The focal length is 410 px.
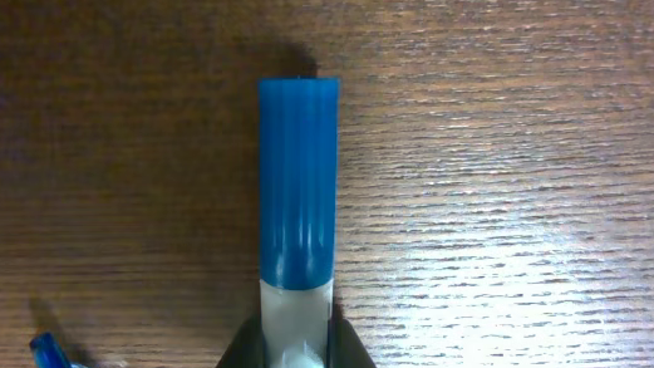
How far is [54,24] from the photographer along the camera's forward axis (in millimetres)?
74

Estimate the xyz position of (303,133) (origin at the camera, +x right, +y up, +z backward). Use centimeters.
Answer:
(-0.4, 0.9, -7.0)

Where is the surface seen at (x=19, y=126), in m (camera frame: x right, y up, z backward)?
(-0.063, 0.012, -0.079)

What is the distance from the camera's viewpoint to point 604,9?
0.080 m

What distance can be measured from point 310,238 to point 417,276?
33 mm

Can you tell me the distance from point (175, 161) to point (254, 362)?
4.3cm

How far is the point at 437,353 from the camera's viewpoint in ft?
0.329

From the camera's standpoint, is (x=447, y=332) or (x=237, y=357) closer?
(x=237, y=357)

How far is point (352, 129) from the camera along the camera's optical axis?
8.3cm

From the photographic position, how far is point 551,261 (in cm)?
9.5

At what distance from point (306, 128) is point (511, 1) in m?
0.046

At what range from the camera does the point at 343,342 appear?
7.8 cm

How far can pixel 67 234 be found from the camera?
86 mm

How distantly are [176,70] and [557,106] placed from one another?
0.076 metres

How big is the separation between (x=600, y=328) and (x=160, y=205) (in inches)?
4.18

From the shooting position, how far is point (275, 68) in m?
0.079

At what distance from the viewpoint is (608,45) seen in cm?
8.2

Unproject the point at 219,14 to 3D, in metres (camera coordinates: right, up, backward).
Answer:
(-0.020, 0.032, -0.076)

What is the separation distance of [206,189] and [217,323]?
33 millimetres

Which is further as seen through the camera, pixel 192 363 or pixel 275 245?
pixel 192 363
